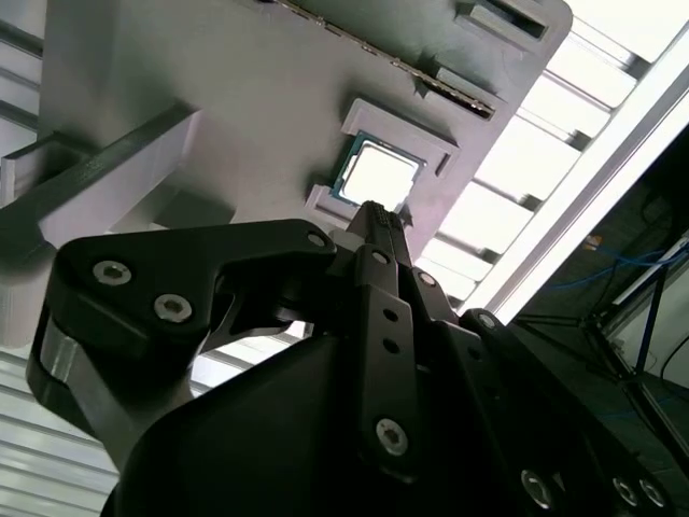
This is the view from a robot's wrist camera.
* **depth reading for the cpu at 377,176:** 214 millimeters
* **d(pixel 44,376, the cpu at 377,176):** 165 millimeters
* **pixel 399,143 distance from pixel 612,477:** 164 millimeters
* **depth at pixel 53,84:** 210 millimeters
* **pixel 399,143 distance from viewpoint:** 209 millimeters
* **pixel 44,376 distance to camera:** 80 millimeters
